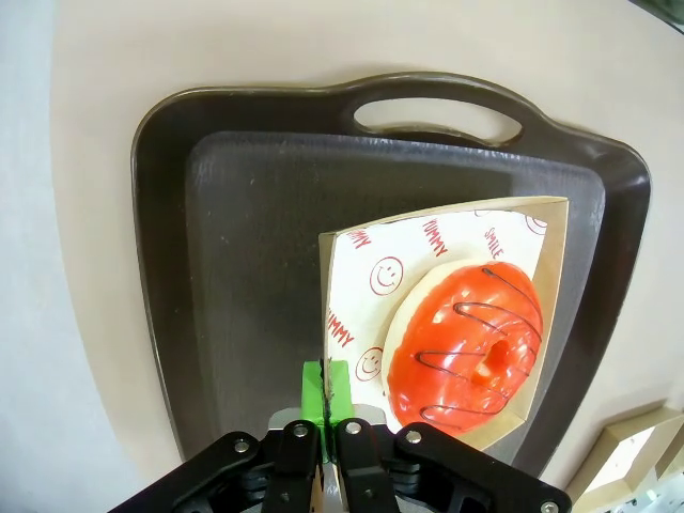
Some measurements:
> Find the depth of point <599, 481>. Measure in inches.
It's 13.7 in away.
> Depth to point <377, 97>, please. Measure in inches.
Roughly 6.4 in from the viewpoint.
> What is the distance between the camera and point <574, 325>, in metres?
I'd say 0.246 m.
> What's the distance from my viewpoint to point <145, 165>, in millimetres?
173 mm or so.
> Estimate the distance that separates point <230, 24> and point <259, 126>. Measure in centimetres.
Straight line: 5.7 cm.
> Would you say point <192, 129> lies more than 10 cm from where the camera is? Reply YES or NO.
YES
